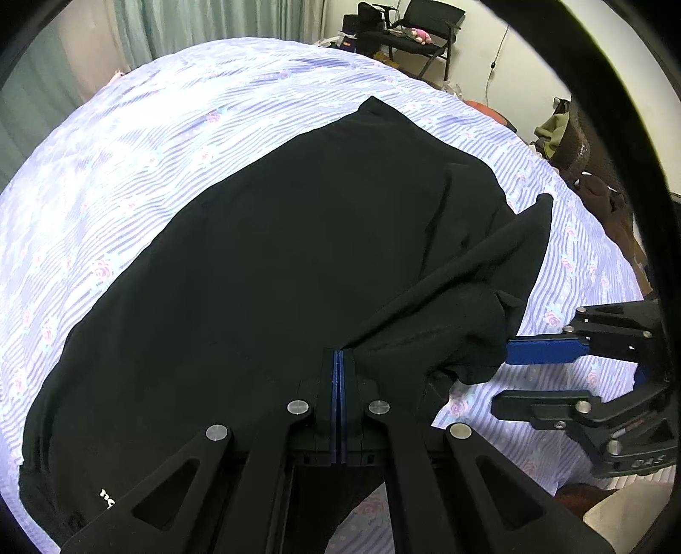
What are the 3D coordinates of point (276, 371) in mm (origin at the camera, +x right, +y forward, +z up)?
(-32, 131, -44)

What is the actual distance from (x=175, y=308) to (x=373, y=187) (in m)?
0.168

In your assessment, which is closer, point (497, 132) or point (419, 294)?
point (419, 294)

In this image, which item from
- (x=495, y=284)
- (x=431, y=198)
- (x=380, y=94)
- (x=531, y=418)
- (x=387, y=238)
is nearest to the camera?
(x=531, y=418)

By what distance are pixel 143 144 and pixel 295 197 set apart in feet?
0.725

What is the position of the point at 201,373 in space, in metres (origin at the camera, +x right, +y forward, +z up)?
(-0.075, 0.124, -0.046)

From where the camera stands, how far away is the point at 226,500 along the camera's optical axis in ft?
0.152

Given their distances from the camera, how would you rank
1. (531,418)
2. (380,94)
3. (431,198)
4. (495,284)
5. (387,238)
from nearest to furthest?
(531,418), (495,284), (387,238), (431,198), (380,94)

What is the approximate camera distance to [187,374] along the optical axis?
12.3 cm

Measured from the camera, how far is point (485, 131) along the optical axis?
319 mm

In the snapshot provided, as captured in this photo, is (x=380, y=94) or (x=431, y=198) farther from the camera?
(x=380, y=94)

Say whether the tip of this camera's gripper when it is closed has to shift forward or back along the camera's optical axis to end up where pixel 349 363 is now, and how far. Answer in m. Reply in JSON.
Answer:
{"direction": "back", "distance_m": 0.028}

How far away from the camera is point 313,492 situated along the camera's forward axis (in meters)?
0.106

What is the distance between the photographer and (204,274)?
0.487ft

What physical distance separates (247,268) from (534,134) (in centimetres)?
199.2

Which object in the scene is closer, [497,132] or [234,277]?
[234,277]

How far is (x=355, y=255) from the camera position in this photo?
16.6cm

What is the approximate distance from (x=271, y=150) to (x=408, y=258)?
0.151 meters

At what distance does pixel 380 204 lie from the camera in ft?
0.615

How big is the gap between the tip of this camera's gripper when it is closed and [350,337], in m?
0.013

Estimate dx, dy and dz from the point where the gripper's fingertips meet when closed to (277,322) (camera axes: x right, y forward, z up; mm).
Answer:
(-33, 12, 16)

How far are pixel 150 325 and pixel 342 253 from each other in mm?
131

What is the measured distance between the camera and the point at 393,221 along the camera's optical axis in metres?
0.182

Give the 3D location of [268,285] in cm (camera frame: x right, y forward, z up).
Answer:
(-4.1, 15.1, 0.2)

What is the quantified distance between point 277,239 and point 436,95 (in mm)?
448

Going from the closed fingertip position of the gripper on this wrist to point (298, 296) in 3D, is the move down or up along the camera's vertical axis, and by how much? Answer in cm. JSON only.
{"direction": "up", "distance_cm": 3.0}

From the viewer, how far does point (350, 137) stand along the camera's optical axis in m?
0.220
